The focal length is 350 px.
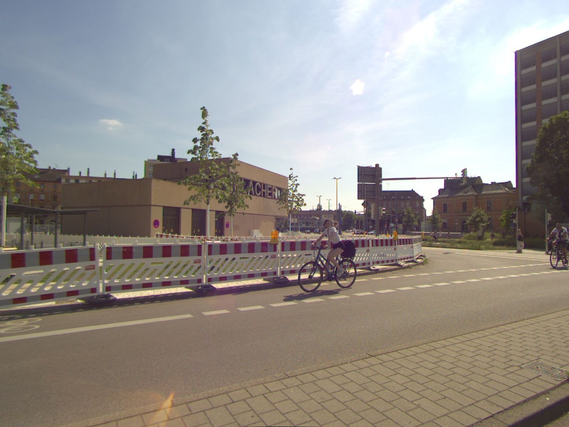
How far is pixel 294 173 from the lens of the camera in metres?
26.5

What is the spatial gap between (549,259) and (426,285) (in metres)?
9.19

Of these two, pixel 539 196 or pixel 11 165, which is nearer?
pixel 11 165

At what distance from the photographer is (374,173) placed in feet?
84.7

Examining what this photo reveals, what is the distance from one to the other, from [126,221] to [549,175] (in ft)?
157

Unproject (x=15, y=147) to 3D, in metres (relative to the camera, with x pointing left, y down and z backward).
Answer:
(8.31, -1.95, -10.81)

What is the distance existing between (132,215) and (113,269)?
30.9ft

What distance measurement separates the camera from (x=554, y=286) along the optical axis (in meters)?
8.53

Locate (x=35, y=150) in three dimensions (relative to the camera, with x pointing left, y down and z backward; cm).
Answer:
(864, -209, -1211)

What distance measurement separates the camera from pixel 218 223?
99.6 feet

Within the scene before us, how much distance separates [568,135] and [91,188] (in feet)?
166

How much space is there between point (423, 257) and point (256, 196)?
21.5 m

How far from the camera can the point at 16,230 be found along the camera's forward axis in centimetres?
2327

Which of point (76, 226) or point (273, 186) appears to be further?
point (273, 186)

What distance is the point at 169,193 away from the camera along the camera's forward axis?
24.4 m

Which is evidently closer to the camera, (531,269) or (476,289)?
(476,289)

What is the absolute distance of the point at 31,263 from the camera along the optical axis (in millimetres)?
6257

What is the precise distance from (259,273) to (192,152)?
612 centimetres

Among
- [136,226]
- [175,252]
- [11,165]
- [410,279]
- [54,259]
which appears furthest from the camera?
[136,226]

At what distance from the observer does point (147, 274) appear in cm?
1108

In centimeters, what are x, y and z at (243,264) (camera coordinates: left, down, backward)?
(168, 200, -1421)

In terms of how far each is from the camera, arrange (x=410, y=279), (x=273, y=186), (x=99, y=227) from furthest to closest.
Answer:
(x=273, y=186) > (x=99, y=227) > (x=410, y=279)

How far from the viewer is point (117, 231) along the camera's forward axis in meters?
23.8
